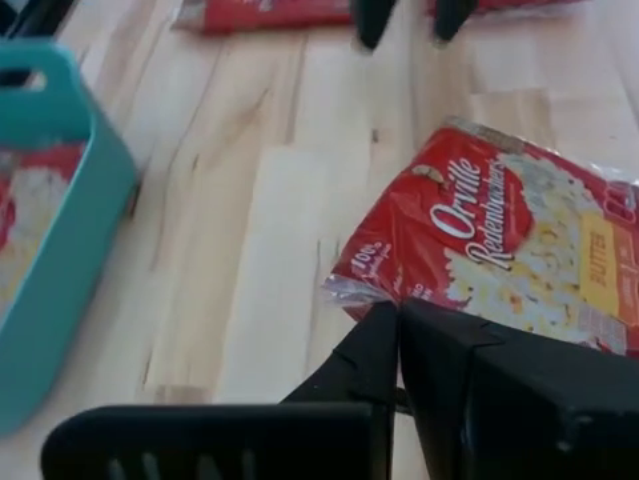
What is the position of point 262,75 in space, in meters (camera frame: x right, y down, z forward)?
(-0.041, -0.121, 0.323)

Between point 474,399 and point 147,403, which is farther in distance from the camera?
point 147,403

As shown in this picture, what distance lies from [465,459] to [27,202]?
0.296 metres

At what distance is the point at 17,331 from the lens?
20.7 centimetres

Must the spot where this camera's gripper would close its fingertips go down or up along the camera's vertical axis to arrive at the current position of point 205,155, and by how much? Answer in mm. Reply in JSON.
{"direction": "up", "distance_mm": 77}

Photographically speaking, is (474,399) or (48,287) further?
(48,287)

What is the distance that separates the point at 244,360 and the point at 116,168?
5.62 inches

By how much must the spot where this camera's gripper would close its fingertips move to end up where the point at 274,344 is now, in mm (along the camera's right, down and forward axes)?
(-42, 34, 117)

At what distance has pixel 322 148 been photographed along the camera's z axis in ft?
0.904

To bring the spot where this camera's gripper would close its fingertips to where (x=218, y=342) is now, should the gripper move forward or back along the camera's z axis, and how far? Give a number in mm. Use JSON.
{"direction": "forward", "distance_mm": 126}

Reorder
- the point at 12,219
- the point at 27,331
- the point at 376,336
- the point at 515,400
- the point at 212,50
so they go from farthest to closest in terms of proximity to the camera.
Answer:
the point at 212,50
the point at 12,219
the point at 27,331
the point at 376,336
the point at 515,400

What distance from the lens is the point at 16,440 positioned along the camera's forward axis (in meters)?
0.231

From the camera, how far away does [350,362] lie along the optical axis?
0.072 meters

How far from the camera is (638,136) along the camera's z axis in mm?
224

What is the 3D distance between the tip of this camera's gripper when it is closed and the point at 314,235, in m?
0.144

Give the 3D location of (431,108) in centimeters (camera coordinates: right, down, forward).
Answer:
(7.2, -8.3, 26.9)

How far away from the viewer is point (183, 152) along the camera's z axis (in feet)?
0.995

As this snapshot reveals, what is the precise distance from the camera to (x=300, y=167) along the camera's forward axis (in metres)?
0.273

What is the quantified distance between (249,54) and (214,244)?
164mm

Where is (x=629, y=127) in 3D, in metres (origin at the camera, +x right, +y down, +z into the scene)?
(0.175, -0.064, 0.228)

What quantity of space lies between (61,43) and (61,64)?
7.25 inches

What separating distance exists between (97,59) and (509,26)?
1.088 ft

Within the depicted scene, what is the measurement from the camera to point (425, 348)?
0.079 meters

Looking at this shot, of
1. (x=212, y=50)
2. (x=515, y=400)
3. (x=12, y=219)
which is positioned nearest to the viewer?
(x=515, y=400)

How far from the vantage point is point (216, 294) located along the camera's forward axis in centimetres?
24.9

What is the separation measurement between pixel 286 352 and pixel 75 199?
0.459 ft

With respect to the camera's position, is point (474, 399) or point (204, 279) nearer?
point (474, 399)
